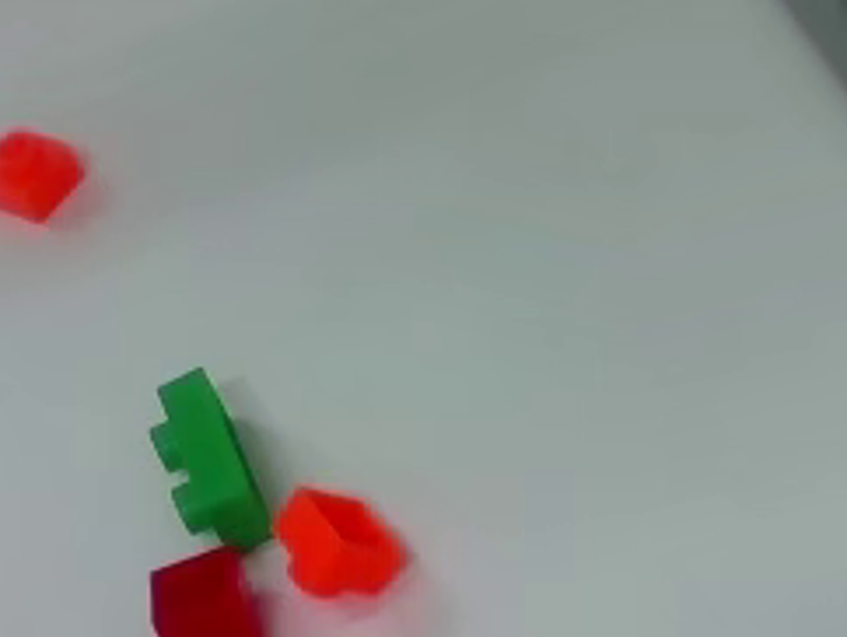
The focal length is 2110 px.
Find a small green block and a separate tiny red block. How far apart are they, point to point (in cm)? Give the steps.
Small green block: at (197, 442), depth ≈ 36.7 cm
Separate tiny red block: at (337, 544), depth ≈ 34.2 cm
Gap in the image plane ≈ 2.9 cm
Depth gap = 36.7 − 34.2 = 2.5 cm
Straight-line distance = √(gap in the image plane² + depth gap²) = √(2.9² + 2.5²) = 3.8 cm
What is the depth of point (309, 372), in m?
0.388
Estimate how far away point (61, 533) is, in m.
0.378
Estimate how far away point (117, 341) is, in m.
0.407
